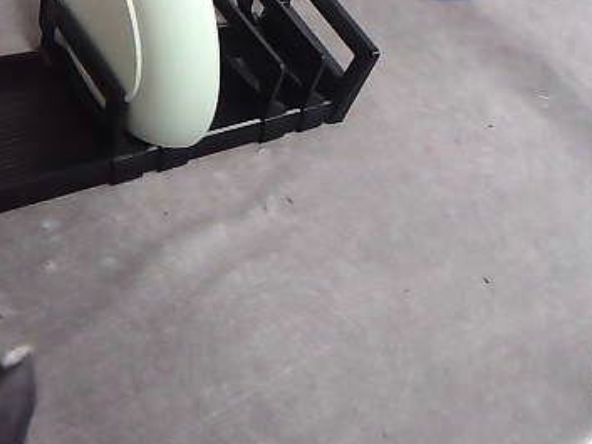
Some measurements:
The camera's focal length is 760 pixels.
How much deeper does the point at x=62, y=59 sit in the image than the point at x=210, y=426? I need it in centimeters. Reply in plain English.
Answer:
My estimate is 9.5cm.
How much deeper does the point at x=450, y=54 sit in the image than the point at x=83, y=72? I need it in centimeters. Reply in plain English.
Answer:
My estimate is 23.8cm.
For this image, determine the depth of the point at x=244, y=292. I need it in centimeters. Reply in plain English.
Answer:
The point at x=244, y=292 sits about 50.0cm away.
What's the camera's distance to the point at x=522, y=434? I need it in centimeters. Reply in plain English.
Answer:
The camera is 51.1cm from the point at x=522, y=434.
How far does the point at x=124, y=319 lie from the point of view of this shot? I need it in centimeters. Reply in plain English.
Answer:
That's 46.1cm.
